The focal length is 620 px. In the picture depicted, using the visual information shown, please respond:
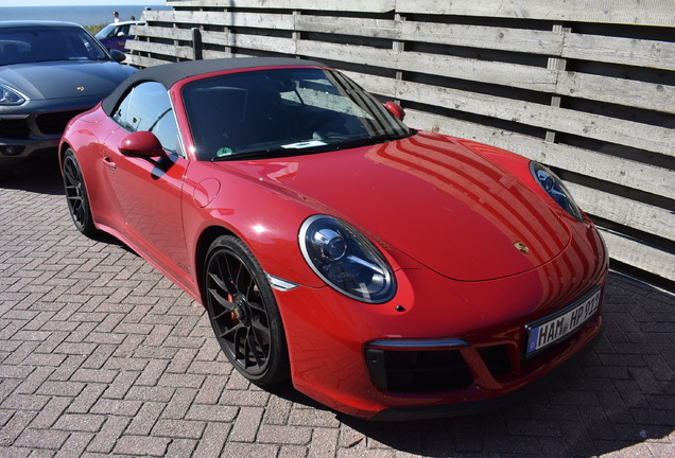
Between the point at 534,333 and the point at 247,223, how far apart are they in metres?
1.34

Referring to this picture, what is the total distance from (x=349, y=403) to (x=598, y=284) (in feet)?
4.29

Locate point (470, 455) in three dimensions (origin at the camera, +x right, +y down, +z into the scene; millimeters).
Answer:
(556, 946, 2609)

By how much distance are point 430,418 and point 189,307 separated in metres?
1.97

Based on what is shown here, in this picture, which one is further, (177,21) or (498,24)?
(177,21)

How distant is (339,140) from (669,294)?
2422mm

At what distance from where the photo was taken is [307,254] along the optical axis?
265 centimetres

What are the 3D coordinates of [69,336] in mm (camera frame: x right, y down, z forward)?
(-1563, 628, 3645)

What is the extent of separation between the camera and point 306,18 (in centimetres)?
757

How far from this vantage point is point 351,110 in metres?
4.01

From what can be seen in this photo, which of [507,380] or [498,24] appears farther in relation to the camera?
[498,24]

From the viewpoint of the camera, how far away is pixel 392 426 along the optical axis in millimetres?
2795

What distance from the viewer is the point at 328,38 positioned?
7605 millimetres

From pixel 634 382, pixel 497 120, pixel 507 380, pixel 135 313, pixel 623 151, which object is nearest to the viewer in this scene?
pixel 507 380

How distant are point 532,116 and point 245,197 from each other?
3016 millimetres

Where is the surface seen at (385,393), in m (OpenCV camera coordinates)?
(0.19, 0.66, 2.51)

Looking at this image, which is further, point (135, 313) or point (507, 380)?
point (135, 313)

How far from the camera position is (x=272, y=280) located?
2713mm

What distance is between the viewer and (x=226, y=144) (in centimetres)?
348

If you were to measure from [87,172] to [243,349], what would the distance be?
7.60ft

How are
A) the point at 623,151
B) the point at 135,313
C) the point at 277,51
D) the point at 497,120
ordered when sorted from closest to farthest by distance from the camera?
the point at 135,313 < the point at 623,151 < the point at 497,120 < the point at 277,51

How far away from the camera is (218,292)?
3264mm

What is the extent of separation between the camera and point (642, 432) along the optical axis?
2762mm
